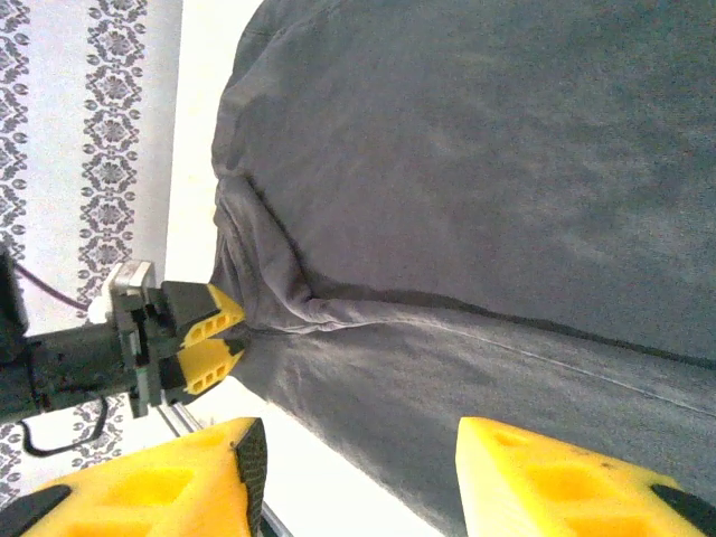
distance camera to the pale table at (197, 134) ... 0.560 m
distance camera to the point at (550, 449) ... 0.074 m
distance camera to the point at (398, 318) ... 0.285 m
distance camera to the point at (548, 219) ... 0.212 m
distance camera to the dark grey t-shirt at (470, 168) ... 0.246 m
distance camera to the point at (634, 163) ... 0.183 m
